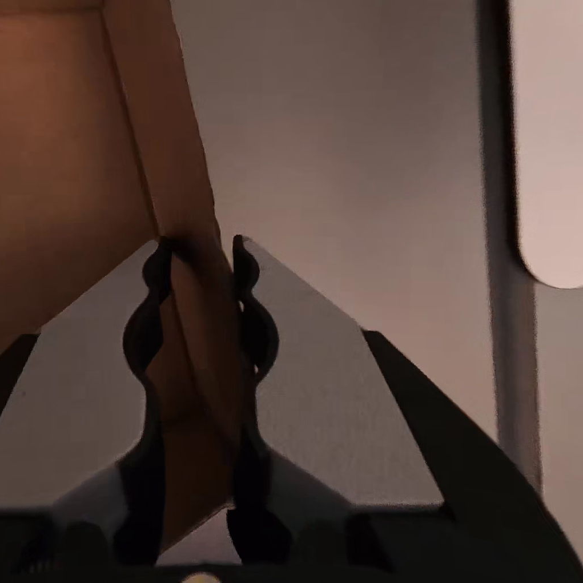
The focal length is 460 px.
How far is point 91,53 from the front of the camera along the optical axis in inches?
5.07

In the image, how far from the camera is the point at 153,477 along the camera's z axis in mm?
77

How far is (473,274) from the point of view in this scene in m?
0.225

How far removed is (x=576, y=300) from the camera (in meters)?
0.248

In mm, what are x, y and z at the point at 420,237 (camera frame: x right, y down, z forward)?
(51, -24, 211)

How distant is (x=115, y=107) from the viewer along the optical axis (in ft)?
0.442

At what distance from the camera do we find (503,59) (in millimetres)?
207

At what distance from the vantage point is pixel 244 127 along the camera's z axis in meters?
0.173

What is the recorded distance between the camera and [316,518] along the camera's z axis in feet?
0.226

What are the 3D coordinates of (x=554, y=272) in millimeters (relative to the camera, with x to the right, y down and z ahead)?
(114, -9, 235)

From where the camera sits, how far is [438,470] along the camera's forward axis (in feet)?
0.243

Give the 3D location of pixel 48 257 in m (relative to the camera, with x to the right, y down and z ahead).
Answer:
(-0.074, -0.011, 0.127)
